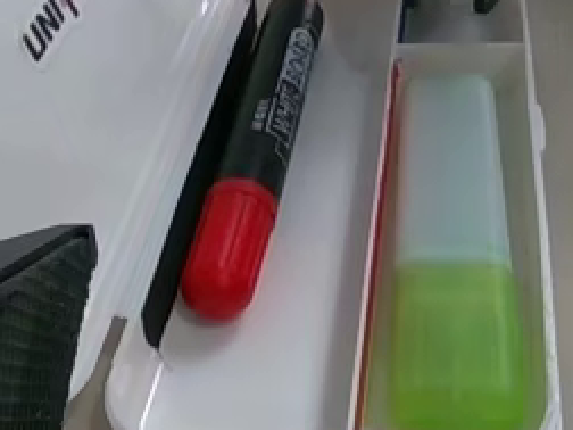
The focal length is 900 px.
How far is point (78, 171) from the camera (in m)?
0.196
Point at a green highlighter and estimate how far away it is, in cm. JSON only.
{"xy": [460, 392], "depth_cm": 17.6}
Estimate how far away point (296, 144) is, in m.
0.256
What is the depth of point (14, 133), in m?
0.182
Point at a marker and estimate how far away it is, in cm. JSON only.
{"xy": [242, 201], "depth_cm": 21.5}
